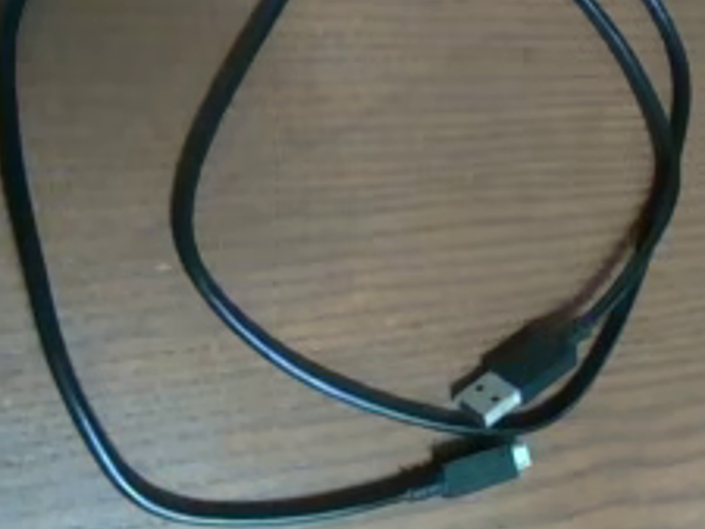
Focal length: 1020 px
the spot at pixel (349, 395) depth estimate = 25.4 centimeters.
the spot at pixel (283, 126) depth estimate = 25.4 centimeters.
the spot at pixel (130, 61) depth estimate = 24.1 centimeters.
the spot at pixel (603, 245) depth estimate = 29.0 centimeters.
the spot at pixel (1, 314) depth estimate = 22.6 centimeters.
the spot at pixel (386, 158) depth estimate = 26.5 centimeters.
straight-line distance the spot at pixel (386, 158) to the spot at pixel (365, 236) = 2.1 centimeters.
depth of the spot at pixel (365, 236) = 26.1 centimeters.
